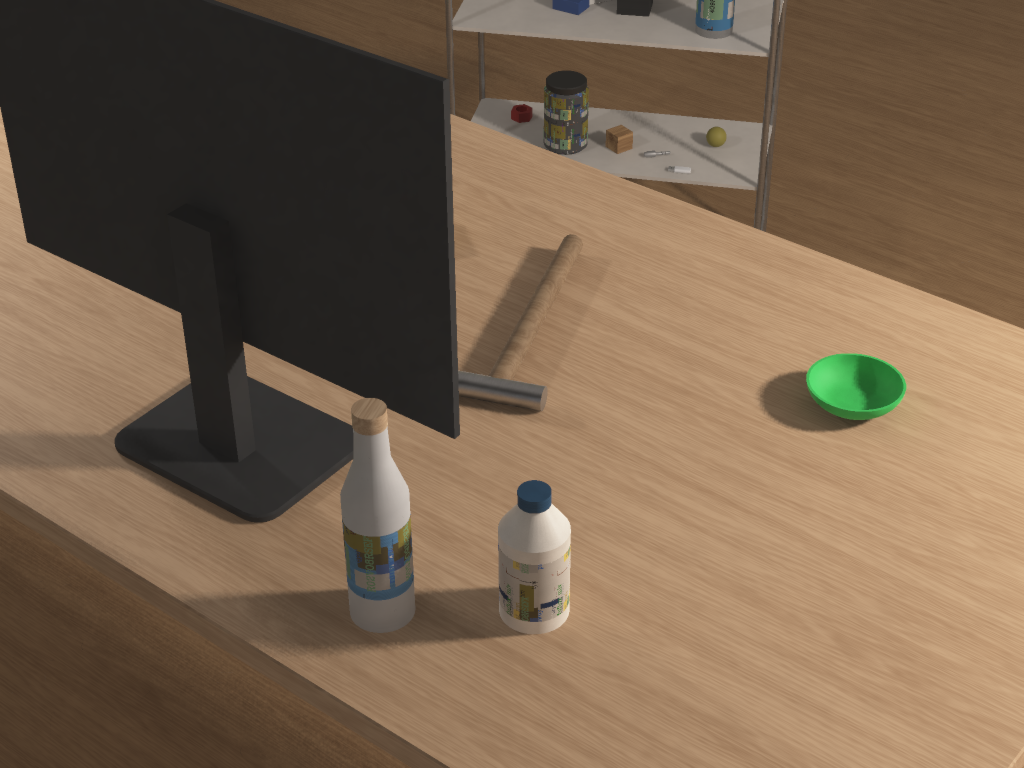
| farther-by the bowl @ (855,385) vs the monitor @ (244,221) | 0.9 ft |
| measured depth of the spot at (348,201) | 5.0 ft |
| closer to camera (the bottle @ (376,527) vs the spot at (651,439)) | The bottle @ (376,527) |
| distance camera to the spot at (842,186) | 12.8 ft |
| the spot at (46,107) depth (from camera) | 5.6 ft |
